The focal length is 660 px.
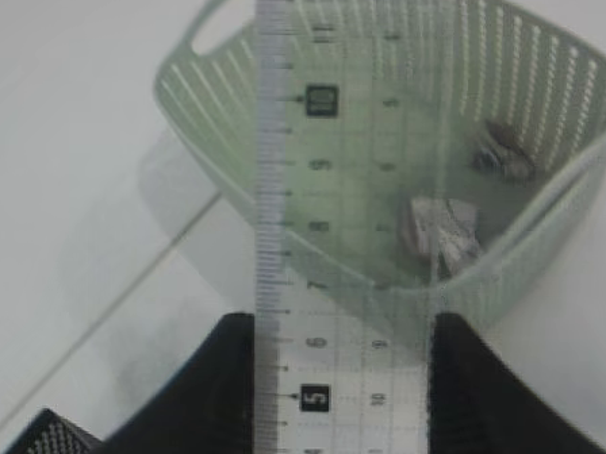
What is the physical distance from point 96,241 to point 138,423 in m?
0.350

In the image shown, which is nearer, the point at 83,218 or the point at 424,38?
the point at 424,38

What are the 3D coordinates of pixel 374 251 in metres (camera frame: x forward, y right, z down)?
(0.107, 0.011, 0.004)

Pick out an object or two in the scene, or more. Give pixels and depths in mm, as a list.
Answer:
- ruler (342, 224): 106 mm

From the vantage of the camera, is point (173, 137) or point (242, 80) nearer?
point (242, 80)

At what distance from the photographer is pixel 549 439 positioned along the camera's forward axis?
0.079m

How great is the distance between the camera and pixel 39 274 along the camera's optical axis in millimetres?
415

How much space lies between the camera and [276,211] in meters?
0.106

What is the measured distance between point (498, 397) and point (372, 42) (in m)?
0.054

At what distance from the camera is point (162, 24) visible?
1.721 feet

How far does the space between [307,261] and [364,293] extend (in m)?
0.011

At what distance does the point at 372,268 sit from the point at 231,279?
0.276 m

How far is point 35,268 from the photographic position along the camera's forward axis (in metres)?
0.419

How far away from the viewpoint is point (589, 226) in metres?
0.341

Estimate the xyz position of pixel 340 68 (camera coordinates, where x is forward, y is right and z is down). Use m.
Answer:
(0.100, 0.006, -0.024)

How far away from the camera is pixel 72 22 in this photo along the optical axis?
55.5 cm

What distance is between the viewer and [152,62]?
19.75 inches
